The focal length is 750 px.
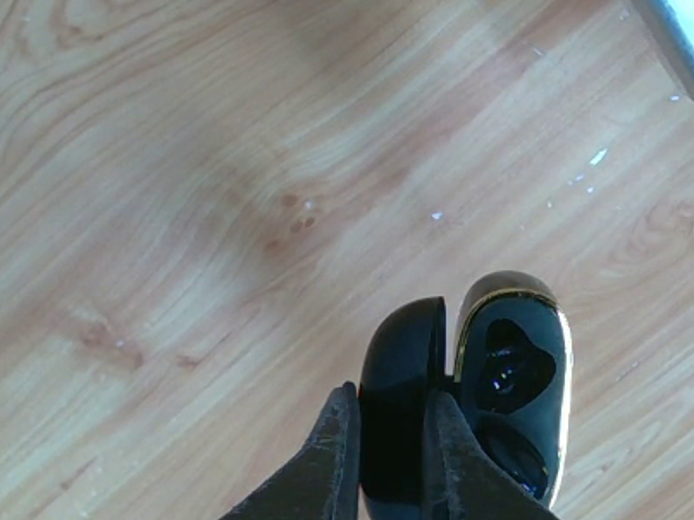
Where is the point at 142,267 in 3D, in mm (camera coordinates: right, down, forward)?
(-77, 3, 291)

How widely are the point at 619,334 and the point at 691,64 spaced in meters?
0.221

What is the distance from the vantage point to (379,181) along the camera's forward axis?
0.292 m

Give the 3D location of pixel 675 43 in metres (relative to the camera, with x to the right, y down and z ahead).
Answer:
(0.056, -0.037, 0.126)

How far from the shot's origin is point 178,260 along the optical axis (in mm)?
292

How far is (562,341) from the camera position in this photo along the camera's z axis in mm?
142

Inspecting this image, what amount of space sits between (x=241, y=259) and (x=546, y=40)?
14.3 centimetres

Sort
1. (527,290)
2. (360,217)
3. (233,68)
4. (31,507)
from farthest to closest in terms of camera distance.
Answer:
1. (31,507)
2. (360,217)
3. (233,68)
4. (527,290)

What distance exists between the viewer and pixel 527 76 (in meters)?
0.287

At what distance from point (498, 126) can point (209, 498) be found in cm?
20.0

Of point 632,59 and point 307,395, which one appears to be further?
point 307,395

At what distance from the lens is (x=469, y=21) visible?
10.96 inches

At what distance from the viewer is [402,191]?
0.967 feet

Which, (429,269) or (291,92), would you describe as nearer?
(291,92)

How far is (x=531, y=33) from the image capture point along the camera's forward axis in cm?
28.3

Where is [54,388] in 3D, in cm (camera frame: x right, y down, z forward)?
(-11.6, 5.1, 30.1)

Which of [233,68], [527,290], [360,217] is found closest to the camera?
[527,290]

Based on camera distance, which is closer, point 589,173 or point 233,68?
point 233,68

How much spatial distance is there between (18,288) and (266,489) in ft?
0.741

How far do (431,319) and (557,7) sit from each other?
189 mm

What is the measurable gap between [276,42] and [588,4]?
11.7 centimetres

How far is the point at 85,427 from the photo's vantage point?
0.308m

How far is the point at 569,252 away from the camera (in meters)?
0.311
